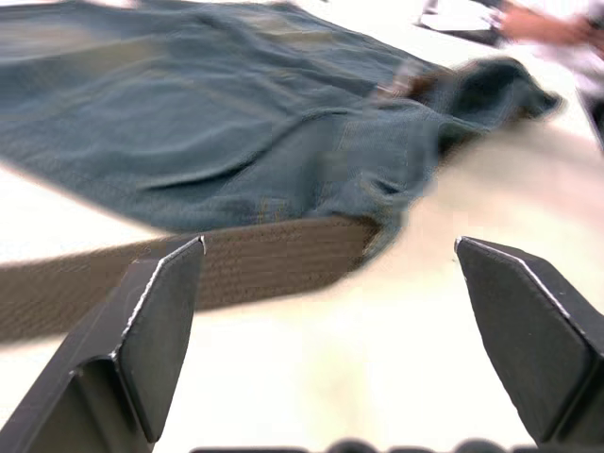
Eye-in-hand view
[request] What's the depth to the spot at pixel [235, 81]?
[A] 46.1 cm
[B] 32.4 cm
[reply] B
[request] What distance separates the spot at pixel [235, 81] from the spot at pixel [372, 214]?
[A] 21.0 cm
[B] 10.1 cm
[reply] A
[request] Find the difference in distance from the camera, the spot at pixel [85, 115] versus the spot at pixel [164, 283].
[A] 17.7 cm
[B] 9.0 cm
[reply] A
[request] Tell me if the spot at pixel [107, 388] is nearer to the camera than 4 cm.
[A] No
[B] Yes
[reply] A
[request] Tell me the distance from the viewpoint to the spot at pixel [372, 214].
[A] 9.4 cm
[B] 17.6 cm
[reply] B
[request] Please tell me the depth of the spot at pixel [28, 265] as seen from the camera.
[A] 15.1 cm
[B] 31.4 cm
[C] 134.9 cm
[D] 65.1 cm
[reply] A
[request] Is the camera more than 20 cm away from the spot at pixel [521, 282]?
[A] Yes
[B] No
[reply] B
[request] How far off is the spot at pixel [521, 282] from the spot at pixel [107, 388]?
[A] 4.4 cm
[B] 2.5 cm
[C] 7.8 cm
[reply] C
